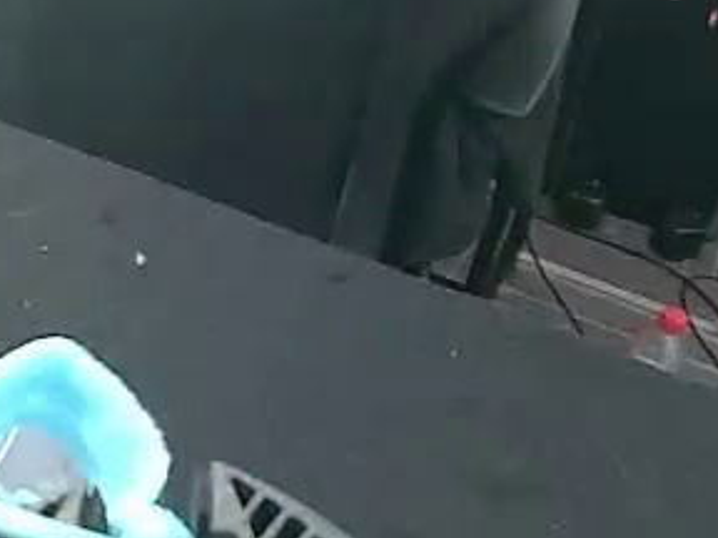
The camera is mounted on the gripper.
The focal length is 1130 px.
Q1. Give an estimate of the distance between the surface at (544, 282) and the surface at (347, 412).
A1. About 88.3 centimetres.

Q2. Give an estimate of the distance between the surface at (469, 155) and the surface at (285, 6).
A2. About 20.1 centimetres.

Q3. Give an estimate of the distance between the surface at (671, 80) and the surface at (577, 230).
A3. About 21.2 centimetres.

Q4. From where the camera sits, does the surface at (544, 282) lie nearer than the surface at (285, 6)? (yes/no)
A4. No.

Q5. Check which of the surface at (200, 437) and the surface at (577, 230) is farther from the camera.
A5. The surface at (577, 230).

